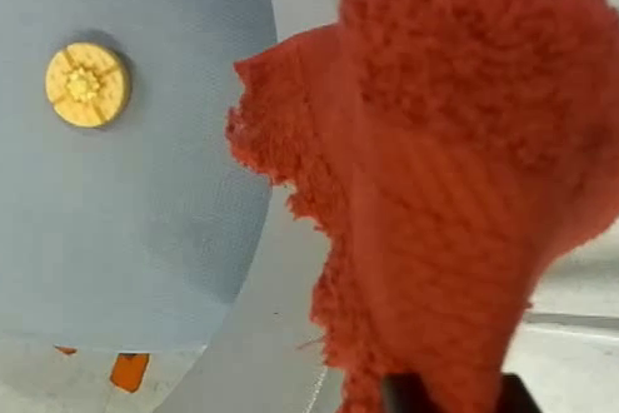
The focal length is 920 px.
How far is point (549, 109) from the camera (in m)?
0.140
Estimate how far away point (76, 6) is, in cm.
80.7
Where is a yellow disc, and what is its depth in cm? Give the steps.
Pixel: (88, 78)
Edge pixels: (86, 43), (86, 127)
Span in the image = 127 − 43 = 84 px
Real span ≈ 7.1 cm
Distance = focal length × real span / span in the image = 920 × 7.1 / 84 = 77.8 cm
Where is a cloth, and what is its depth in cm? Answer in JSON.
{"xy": [449, 115], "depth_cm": 14.1}
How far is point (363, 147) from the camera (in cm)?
15.2
